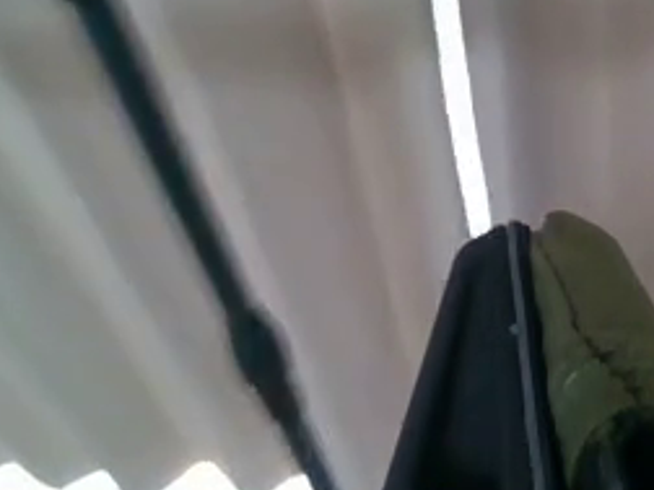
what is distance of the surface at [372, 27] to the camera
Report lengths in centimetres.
about 66.5 centimetres
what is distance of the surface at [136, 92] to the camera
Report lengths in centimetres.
about 37.6 centimetres
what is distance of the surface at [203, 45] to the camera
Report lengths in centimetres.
about 70.4 centimetres
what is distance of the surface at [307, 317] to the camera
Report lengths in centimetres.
about 93.9 centimetres
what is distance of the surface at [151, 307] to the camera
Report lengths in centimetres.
about 99.7 centimetres
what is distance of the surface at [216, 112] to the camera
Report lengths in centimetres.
about 74.7 centimetres
